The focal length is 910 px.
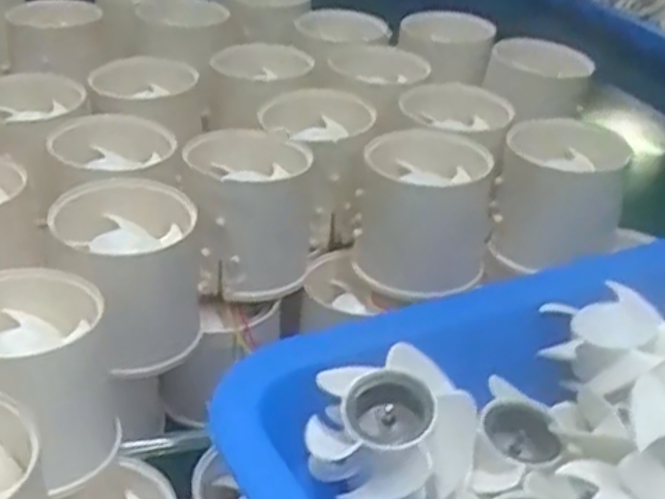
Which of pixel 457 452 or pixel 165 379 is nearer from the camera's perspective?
pixel 457 452

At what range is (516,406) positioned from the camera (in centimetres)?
26.9

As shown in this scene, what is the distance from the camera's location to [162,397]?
1.203 feet

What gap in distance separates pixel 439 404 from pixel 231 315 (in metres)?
0.141

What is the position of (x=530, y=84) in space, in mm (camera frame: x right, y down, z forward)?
(101, -84, 480)

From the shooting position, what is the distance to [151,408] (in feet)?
1.192

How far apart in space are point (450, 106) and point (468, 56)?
7.0 cm

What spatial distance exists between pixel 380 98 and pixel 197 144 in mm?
118

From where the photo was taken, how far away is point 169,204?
33.3cm

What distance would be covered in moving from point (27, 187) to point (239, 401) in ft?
0.424

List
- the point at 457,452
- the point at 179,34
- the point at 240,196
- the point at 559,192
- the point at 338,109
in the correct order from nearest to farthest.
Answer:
the point at 457,452, the point at 240,196, the point at 559,192, the point at 338,109, the point at 179,34

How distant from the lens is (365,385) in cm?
24.8

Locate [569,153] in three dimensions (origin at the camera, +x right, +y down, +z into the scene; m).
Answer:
(0.102, -0.041, 0.404)

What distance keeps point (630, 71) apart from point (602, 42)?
0.050 meters

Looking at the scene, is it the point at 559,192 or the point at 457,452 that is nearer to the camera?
the point at 457,452

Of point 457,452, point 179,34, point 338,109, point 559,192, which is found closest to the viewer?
point 457,452

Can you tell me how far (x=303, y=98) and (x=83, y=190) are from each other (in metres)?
0.124

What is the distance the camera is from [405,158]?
1.261 feet

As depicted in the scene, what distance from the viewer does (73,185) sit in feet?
1.067

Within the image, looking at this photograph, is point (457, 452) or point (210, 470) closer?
point (457, 452)

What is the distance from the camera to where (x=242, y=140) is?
37.7 cm

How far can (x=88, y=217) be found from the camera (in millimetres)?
324

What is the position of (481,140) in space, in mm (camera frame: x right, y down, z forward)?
(63, -46, 393)
